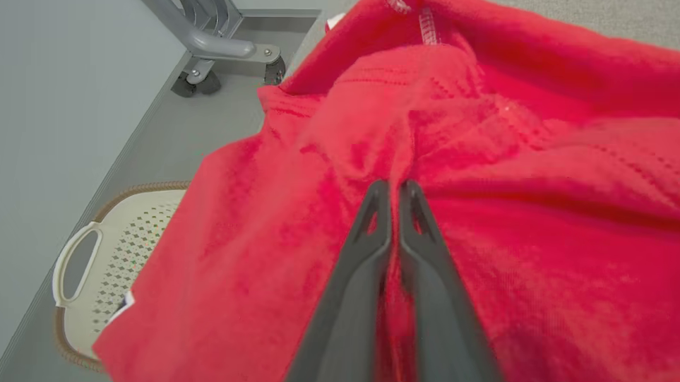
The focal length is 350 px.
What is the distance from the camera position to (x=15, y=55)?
516 millimetres

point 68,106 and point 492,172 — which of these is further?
point 68,106

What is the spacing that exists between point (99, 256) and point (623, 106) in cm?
64.7

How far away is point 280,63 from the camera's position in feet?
2.42

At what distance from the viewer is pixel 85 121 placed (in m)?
0.62

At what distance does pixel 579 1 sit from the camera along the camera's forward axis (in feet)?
0.67

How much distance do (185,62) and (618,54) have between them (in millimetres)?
829

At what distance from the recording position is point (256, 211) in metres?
0.15

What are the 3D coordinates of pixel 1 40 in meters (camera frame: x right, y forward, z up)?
(-0.464, 0.497, 0.206)

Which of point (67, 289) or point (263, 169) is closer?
point (263, 169)

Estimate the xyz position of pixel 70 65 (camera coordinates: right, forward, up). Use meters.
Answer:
(-0.429, 0.583, 0.202)

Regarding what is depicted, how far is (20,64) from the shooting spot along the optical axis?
52.5cm

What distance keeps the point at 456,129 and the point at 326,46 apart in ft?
0.34

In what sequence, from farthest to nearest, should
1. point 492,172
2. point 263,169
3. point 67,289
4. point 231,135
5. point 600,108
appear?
point 231,135 > point 67,289 > point 263,169 > point 600,108 > point 492,172

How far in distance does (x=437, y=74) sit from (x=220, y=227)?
0.344ft

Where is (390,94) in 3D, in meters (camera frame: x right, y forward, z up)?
(0.020, 0.132, 0.038)

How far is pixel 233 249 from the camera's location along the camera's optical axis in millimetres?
132

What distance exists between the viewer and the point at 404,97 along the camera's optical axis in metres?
0.12

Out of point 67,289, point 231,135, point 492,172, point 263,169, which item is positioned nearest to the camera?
point 492,172

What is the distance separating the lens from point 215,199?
6.20 inches

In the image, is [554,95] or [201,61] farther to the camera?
[201,61]

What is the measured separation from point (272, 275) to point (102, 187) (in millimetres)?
685

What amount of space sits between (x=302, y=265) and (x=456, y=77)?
86mm
